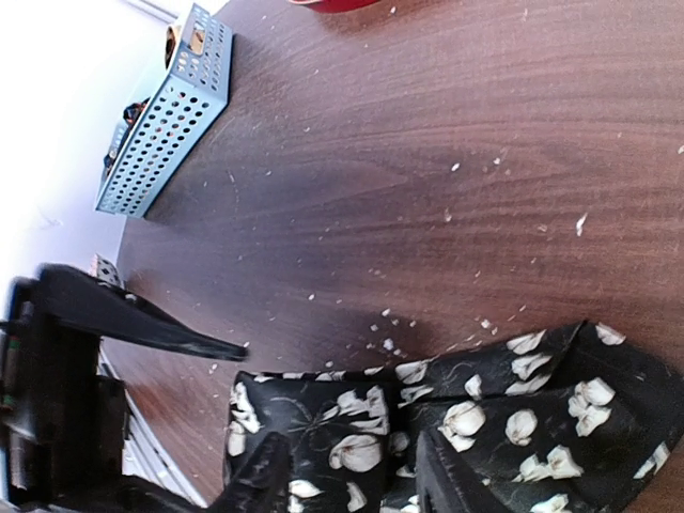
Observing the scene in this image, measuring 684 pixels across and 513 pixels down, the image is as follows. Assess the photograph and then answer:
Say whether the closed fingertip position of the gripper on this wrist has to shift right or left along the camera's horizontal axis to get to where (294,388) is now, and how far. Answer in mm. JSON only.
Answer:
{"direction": "left", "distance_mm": 21}

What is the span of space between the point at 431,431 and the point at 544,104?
14.4cm

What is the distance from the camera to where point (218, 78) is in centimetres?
37.5

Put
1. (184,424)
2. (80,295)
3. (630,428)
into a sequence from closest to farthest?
(630,428)
(80,295)
(184,424)

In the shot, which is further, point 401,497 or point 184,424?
point 184,424

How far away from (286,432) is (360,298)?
8.5cm

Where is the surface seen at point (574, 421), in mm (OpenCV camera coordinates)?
(76, 56, 96)

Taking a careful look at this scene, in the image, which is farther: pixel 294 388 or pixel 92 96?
pixel 92 96

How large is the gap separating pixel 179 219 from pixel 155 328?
31.4 centimetres

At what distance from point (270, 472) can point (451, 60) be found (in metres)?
0.208

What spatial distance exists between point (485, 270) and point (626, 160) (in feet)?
0.251

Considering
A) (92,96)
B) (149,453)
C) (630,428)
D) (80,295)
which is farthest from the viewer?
(92,96)

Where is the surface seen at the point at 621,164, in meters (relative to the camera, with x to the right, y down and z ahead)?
(0.109, -0.036, 0.112)

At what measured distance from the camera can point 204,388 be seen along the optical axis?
276 mm

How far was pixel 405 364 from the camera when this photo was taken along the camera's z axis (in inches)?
6.10

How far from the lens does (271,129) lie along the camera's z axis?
29.2cm

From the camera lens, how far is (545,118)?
0.139 meters

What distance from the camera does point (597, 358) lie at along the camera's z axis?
99 millimetres

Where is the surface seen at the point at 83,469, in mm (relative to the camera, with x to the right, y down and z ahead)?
(-121, 99, 116)

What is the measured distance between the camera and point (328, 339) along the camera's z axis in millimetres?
196

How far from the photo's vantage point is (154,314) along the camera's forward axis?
0.144 meters

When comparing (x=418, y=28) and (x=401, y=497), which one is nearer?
(x=401, y=497)

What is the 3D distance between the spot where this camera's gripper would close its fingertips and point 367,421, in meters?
0.029

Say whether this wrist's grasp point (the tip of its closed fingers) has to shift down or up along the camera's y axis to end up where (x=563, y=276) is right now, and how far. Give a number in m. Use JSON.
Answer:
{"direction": "up", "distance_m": 0.046}

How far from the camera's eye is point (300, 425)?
118 millimetres

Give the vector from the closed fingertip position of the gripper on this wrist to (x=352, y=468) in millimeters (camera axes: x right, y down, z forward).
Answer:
(0, 21, 21)

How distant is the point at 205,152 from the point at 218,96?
66mm
